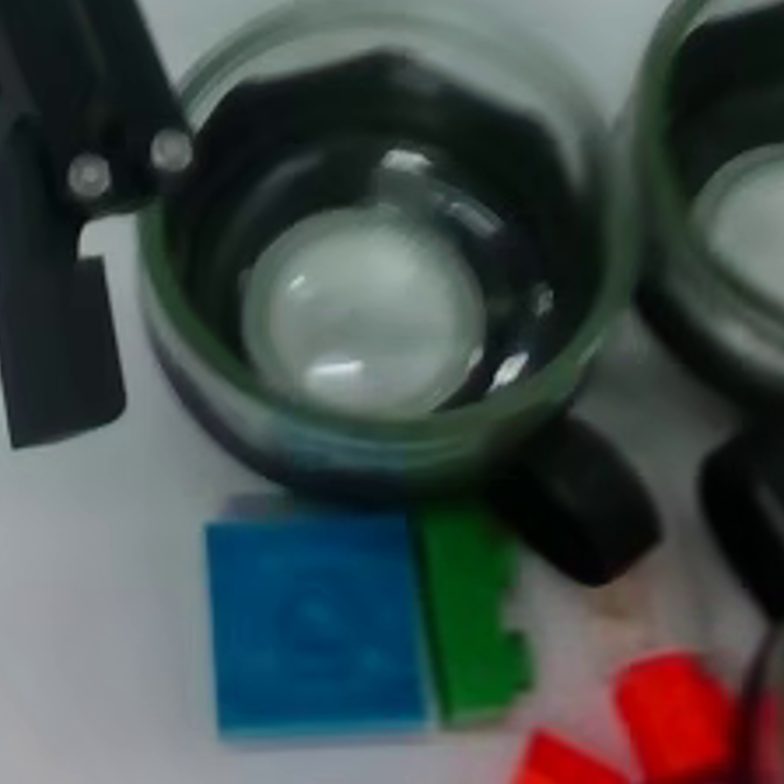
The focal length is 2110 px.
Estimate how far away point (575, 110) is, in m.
0.326
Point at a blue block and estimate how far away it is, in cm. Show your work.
Location: (316, 617)
Edge pixels: (311, 518), (326, 734)
Apparent size = sqrt((326 - 311)^2 + (734 - 518)^2) = 217 px
True size: about 3.2 cm
Distance = focal length * true size / apparent size = 2110 * 3.2 / 217 = 31.1 cm
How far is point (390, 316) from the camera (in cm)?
35.8
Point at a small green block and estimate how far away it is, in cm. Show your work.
Location: (467, 554)
Edge pixels: (460, 504), (489, 719)
Apparent size = sqrt((489 - 460)^2 + (719 - 504)^2) = 217 px
True size: about 3.2 cm
Distance = focal length * true size / apparent size = 2110 * 3.2 / 217 = 31.1 cm
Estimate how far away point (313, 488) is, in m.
0.327
